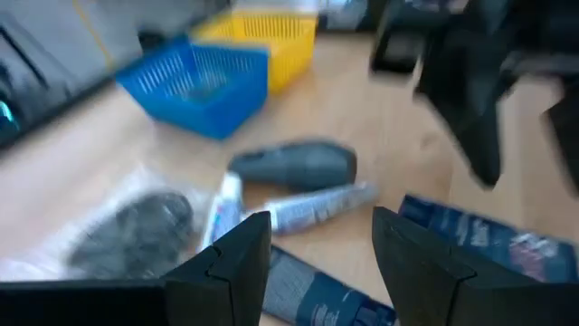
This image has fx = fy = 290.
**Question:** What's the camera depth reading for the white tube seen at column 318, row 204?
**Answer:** Approximately 21.1 cm

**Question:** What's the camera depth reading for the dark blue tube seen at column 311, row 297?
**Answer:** Approximately 17.2 cm

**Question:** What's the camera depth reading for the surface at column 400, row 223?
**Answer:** Approximately 8.9 cm

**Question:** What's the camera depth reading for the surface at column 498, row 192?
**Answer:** Approximately 22.1 cm

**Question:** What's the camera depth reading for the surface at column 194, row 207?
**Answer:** Approximately 25.8 cm

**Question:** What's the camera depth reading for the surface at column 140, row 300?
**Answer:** Approximately 3.6 cm

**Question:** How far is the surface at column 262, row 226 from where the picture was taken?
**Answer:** Approximately 8.8 cm

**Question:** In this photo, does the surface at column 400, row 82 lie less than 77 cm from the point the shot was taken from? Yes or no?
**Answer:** Yes

